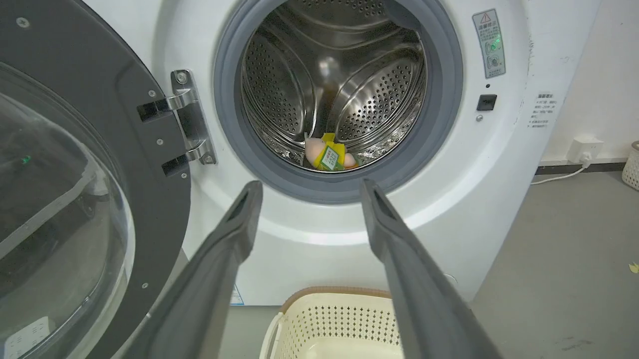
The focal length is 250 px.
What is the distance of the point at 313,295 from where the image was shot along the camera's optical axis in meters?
0.467

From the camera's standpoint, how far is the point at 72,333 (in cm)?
24.0

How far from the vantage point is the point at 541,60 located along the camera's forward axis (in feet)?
0.911

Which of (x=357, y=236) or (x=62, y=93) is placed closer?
(x=62, y=93)

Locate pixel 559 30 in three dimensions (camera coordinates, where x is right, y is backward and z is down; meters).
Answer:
(0.281, -0.261, -0.166)

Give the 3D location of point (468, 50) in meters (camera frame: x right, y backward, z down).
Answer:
(0.190, -0.295, -0.154)

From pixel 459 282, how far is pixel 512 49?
17.34 inches

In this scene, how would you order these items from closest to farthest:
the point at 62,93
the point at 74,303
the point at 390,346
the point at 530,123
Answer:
1. the point at 62,93
2. the point at 74,303
3. the point at 530,123
4. the point at 390,346

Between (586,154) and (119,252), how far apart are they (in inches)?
55.10

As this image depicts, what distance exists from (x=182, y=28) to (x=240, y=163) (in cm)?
19.6

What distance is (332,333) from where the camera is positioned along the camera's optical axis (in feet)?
1.674

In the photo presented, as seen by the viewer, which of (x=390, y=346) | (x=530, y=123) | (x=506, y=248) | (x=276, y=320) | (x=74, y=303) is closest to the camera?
(x=74, y=303)

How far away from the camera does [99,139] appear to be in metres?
0.247

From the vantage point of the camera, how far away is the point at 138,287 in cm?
31.1

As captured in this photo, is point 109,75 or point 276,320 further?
point 276,320

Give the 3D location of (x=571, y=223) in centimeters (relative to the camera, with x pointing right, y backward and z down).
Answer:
(81.9, -73.4, 15.9)

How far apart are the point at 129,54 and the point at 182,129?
0.387ft

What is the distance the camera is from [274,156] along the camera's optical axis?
459mm

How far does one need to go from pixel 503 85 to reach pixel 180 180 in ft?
1.483

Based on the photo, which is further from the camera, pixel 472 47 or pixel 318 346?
pixel 318 346

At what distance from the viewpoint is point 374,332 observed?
490mm

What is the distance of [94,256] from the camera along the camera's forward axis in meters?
0.276

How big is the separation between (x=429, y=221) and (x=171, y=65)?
1.495 feet
